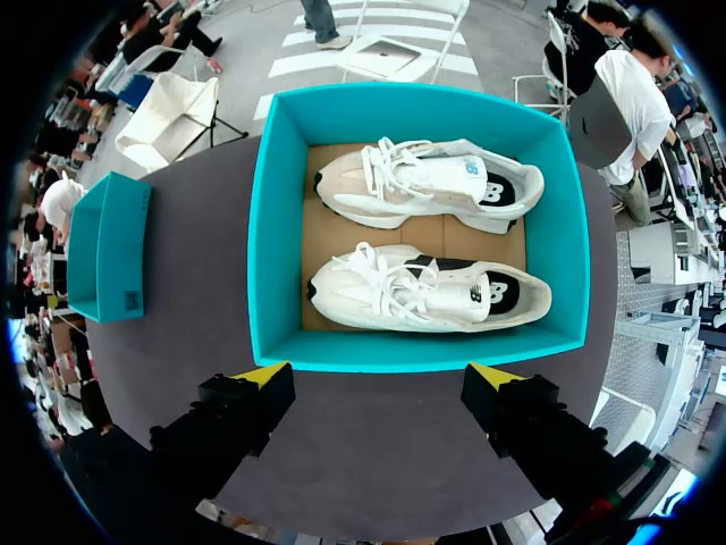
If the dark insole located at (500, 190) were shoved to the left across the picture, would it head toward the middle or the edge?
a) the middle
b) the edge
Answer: a
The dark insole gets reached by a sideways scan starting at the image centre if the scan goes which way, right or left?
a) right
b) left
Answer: a
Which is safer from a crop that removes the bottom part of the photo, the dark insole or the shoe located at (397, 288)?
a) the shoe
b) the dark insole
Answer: b
